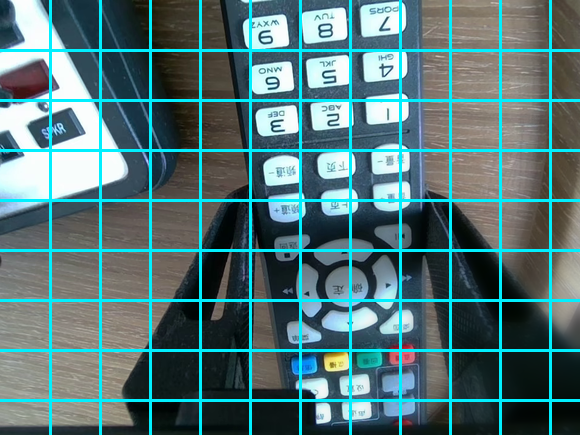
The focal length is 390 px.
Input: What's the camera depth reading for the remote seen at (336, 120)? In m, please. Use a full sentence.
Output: Relative to the camera, the remote seen at (336, 120) sits at a depth of 0.115 metres.
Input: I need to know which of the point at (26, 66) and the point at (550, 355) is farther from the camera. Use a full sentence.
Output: Between the point at (550, 355) and the point at (26, 66), the one that lies farther from the camera is the point at (26, 66).
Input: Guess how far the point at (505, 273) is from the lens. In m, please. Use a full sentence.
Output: The distance between the lens and the point at (505, 273) is 0.097 metres.
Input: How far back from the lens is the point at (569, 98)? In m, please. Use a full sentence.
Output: In this image, the depth of the point at (569, 98) is roughly 0.110 metres.
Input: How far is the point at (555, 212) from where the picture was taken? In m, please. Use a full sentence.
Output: The distance from the camera to the point at (555, 212) is 0.119 metres.
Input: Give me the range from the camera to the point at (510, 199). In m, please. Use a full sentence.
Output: Measured from the camera, the point at (510, 199) is 0.123 metres away.
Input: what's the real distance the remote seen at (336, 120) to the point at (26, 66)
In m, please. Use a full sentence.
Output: The estimated distance from the point at (26, 66) to the remote seen at (336, 120) is 0.088 metres.
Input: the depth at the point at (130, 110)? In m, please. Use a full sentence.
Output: In camera coordinates, the point at (130, 110) has a depth of 0.116 metres.
